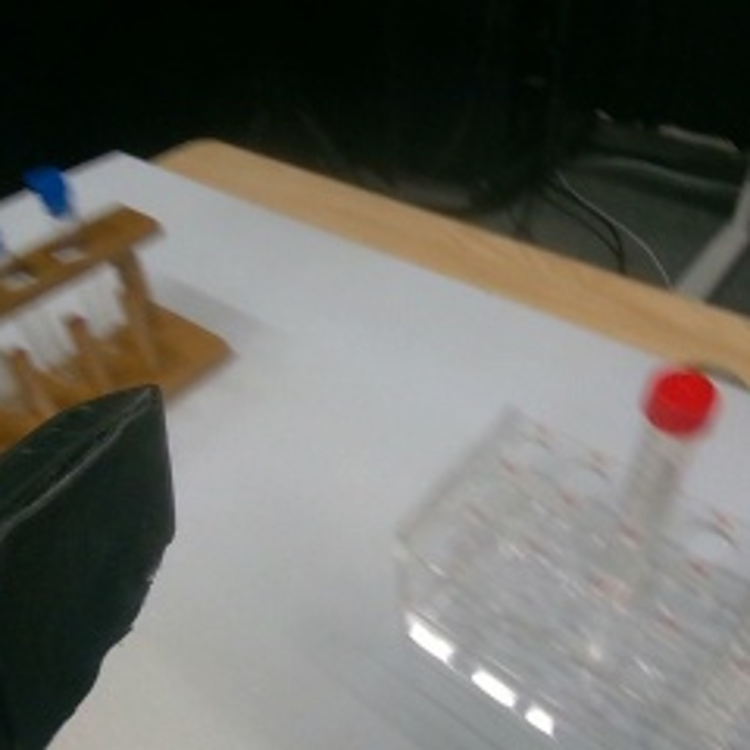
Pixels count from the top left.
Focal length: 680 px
What's the minimum gripper opening that fits around the red cap located at 682,395, in centimetres?
Answer:
1.8 centimetres
Which is at a greater distance from the camera, the red cap located at 682,395 or the blue cap located at 45,179?
a. the red cap
b. the blue cap
Answer:
b. the blue cap
